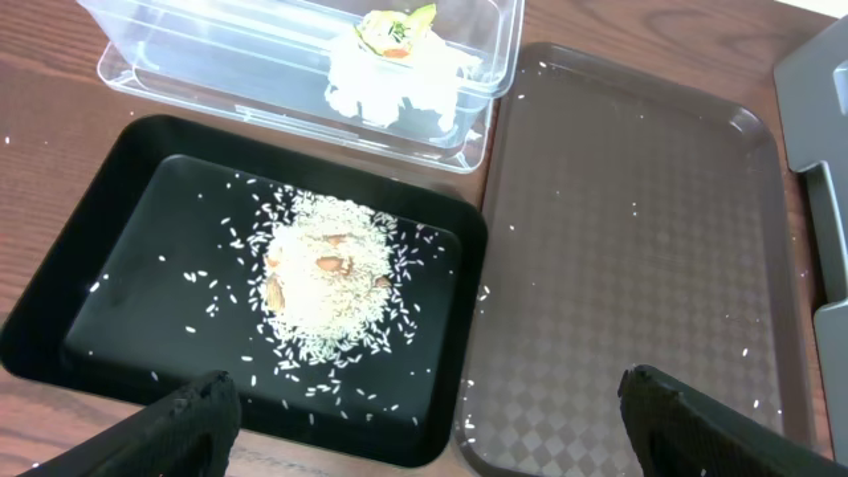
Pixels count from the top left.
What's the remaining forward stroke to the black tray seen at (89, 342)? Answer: 6.0 in.
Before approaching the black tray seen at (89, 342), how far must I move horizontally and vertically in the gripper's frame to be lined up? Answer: Left by 8.8 in, down by 4.5 in.
